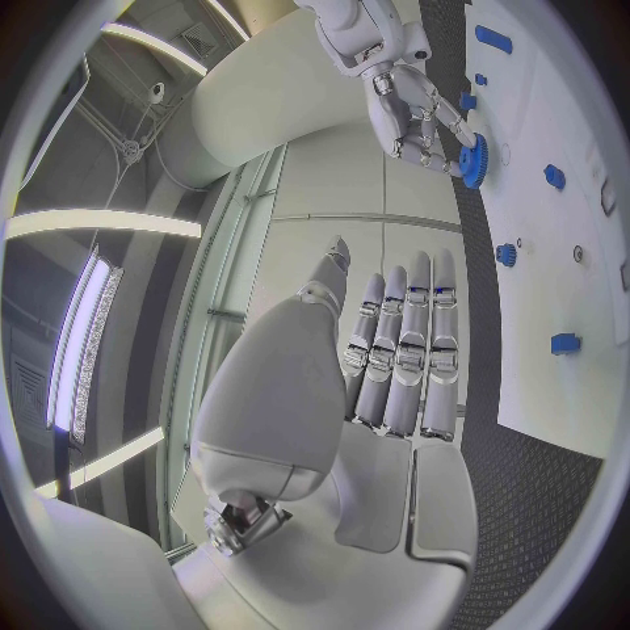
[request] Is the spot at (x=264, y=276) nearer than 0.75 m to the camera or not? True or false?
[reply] False
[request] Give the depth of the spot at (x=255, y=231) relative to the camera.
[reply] Approximately 1.53 m
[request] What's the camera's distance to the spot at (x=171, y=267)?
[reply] Approximately 1.33 m
